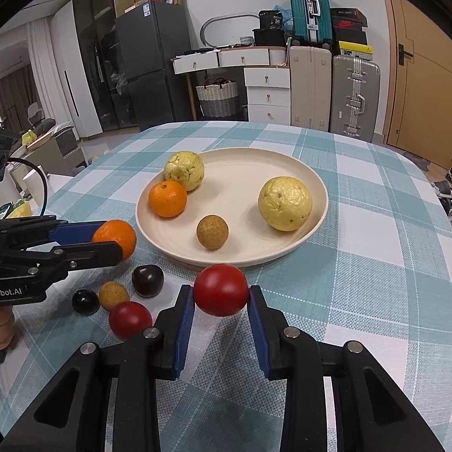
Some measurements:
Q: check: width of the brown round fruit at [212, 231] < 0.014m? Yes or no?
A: no
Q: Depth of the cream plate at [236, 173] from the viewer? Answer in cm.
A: 28.2
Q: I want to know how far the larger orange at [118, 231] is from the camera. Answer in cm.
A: 16.5
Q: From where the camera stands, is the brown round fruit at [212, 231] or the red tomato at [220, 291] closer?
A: red tomato
